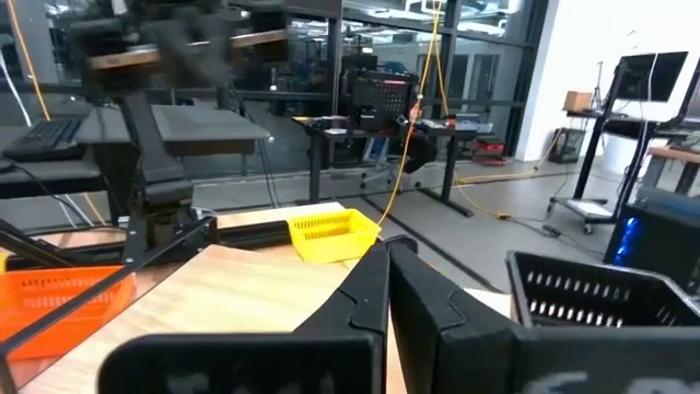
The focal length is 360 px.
Operator: Distance between the point at (656, 180) and the point at (31, 169) please
Answer in inches. Number only.
Robot: 142.1
Operator: Distance between the point at (154, 150) and the point at (451, 296) please
Answer in inches. Number only.
Robot: 24.8
Operator: Distance between the point at (56, 300) and the point at (627, 41) please
Answer in inches. Number only.
Robot: 241.3
Operator: If I'm looking through this camera, how far away is the point at (656, 180) in inches? Number only.
Robot: 106.0
Operator: Please report the distance between the lens and the point at (154, 150). Answer in inches. Number only.
Robot: 22.9
Operator: i need the depth for the point at (451, 296)
Answer in inches. Number only.
Robot: 2.8
Operator: The point at (31, 169) is how far from the camera in inches? Number only.
Robot: 35.4
